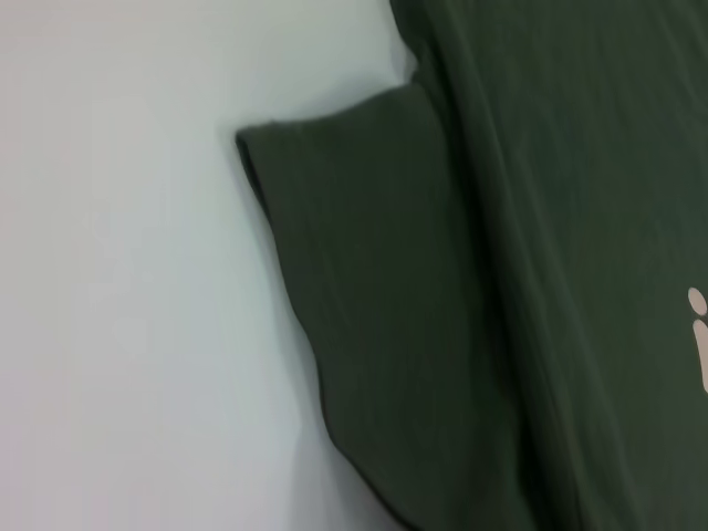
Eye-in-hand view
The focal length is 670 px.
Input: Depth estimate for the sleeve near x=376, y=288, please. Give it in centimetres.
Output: 22.0 centimetres
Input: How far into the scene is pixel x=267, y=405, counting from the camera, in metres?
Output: 0.187 metres
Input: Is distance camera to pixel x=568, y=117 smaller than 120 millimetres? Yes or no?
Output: no
